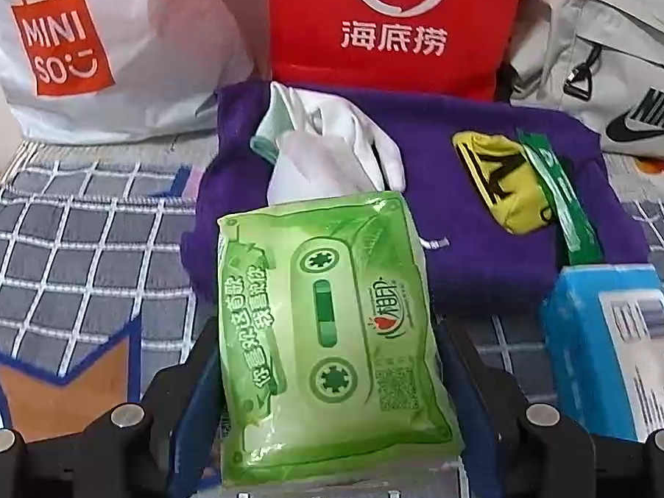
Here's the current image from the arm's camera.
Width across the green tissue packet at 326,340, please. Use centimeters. about 4.9 centimeters
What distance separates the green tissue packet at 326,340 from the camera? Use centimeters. about 9.6 centimeters
